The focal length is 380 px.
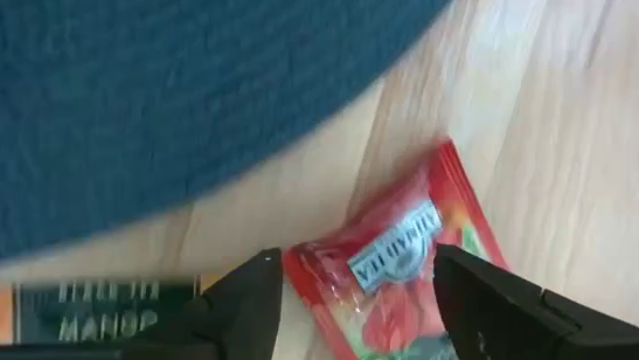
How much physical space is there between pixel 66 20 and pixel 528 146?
0.119 m

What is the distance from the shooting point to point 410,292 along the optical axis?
0.104 m

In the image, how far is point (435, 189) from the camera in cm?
10.1

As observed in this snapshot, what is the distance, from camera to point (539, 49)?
0.338 ft

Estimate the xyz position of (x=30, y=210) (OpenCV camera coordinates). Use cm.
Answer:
(-5.9, 0.6, 7.7)

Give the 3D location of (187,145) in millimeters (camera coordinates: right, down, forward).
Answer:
(-28, -7, 82)

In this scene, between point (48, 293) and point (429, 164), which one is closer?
point (48, 293)

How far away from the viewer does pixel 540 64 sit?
10.5 centimetres

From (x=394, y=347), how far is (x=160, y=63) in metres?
0.093

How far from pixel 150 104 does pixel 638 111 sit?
0.461ft

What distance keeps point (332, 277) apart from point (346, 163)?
0.097 ft

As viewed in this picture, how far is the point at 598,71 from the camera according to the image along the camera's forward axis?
11.1 cm

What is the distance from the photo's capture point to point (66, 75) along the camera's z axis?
7.5 cm

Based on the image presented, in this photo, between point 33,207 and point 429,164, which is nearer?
point 33,207

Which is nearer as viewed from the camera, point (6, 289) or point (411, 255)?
point (6, 289)

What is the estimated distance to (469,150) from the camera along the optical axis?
10.5 cm

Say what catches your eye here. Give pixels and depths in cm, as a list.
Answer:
- red tea sachet (391,267): 10.0 cm

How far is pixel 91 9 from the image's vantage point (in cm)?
7.5
